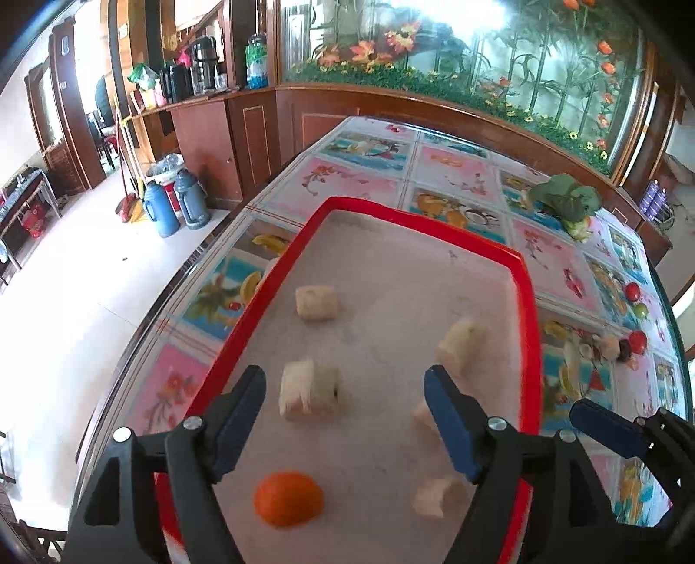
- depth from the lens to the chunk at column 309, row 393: 130mm
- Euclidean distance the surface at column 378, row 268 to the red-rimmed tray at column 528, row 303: 135mm
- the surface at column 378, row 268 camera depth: 225mm
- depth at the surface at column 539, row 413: 126mm
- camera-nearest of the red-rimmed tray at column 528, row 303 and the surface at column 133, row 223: the red-rimmed tray at column 528, row 303
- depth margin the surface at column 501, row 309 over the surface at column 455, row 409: 129mm
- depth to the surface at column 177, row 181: 1141mm
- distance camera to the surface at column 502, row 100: 766mm
